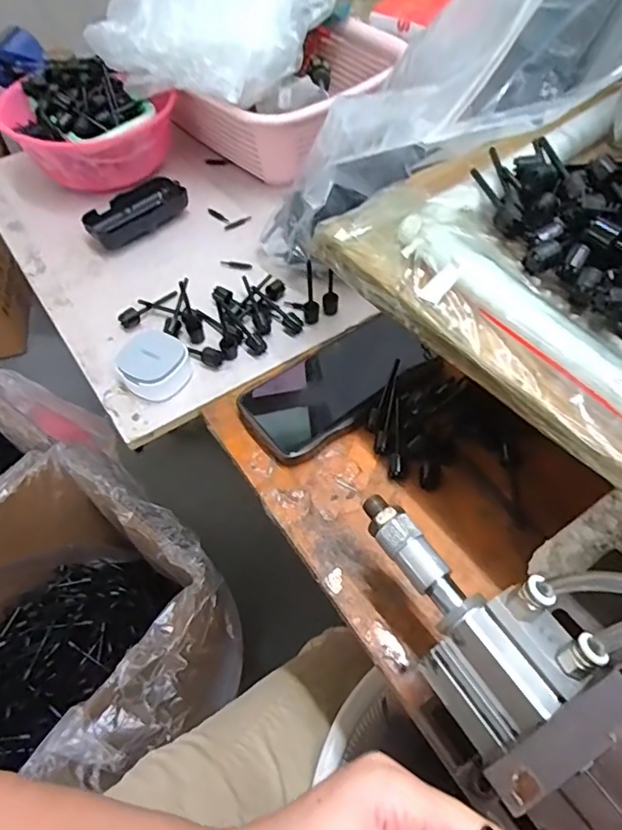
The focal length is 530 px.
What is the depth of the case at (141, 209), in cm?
56.3
